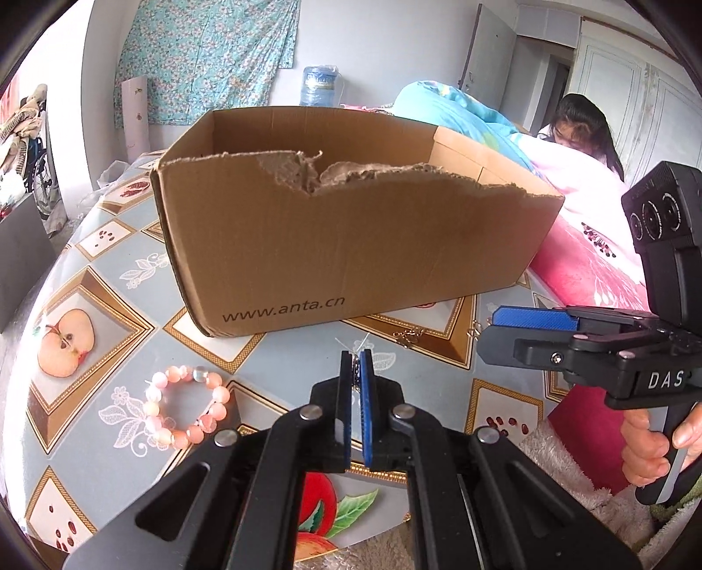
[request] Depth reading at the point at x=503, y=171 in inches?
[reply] 9.4 inches.
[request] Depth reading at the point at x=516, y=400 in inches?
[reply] 6.2 inches.
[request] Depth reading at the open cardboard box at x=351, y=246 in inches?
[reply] 5.5 inches.
